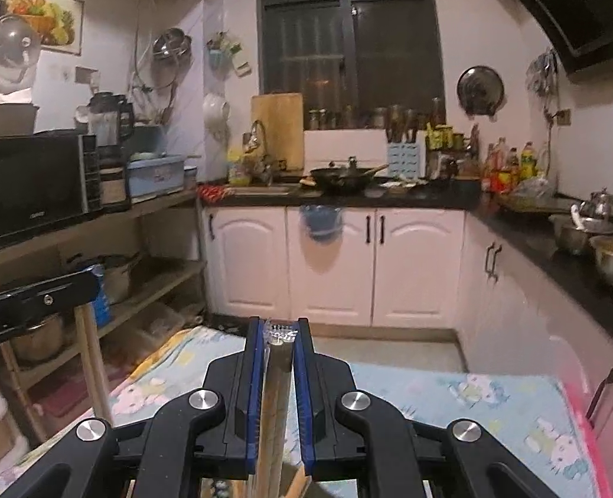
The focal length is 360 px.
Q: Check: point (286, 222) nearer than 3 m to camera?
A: Yes
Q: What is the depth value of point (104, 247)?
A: ~1.53 m
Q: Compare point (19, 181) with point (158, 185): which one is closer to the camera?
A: Point (19, 181)
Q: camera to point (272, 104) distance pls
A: ~2.04 m
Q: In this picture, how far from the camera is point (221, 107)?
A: ~1.92 m
